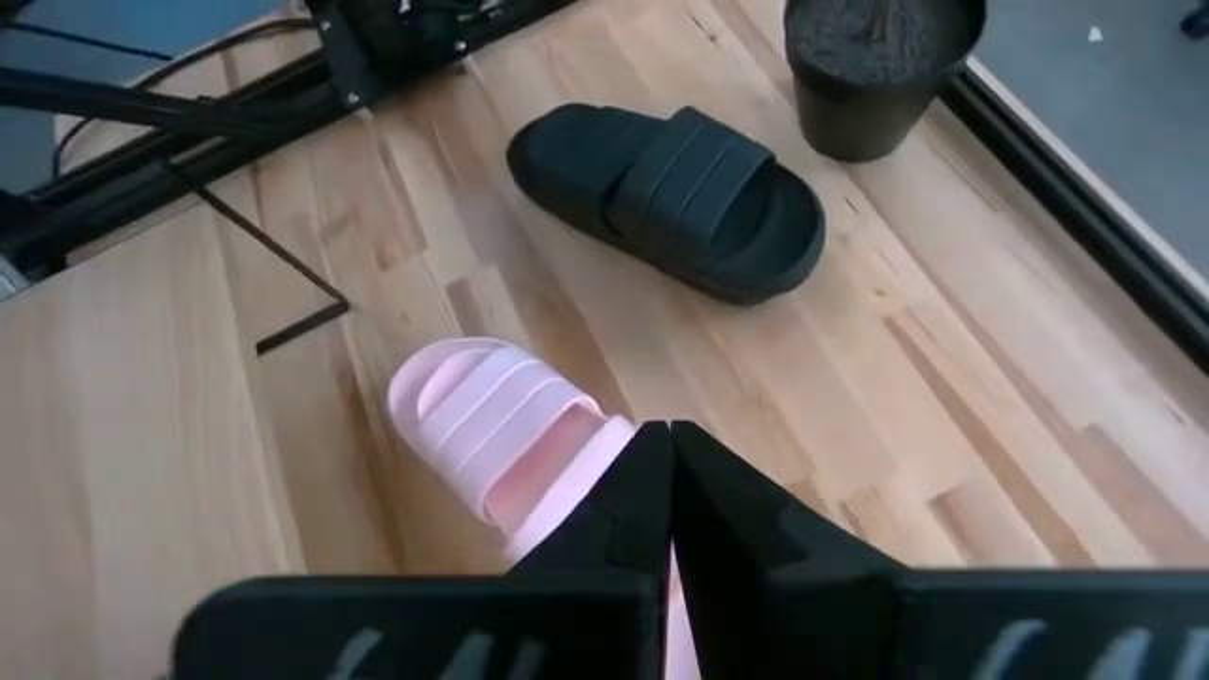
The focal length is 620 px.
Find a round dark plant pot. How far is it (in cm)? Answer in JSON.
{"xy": [866, 84], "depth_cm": 38.4}
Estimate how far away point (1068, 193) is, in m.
0.42
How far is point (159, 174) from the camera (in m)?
0.58
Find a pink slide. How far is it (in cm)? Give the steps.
Position in the image: (514, 435)
Edge pixels: (446, 480), (554, 371)
Span in pixels = sqrt((554 - 446)^2 + (480 - 371)^2) = 153 px
Actual span: about 9.3 cm
Distance from the camera = focal length * actual span / span in pixels = 620 * 9.3 / 153 = 37.7 cm
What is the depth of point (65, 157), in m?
0.62
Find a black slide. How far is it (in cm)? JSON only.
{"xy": [669, 187], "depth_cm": 38.5}
